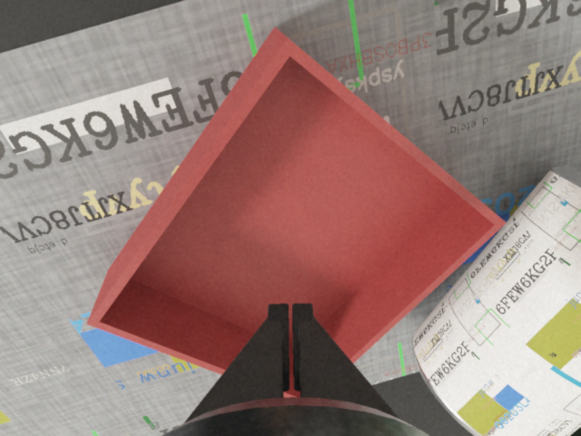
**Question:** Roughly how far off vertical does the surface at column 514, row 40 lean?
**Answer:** 90 deg

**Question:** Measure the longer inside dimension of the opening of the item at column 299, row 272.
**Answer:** 11.7 cm

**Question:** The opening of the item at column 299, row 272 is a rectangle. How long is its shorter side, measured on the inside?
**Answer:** 10.2 cm

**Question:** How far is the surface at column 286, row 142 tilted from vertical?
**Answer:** 90 deg

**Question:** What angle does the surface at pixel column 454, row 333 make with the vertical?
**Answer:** 3 deg

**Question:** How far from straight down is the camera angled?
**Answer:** 31 deg

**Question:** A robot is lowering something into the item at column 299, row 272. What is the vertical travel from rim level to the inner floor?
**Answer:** 3.0 cm

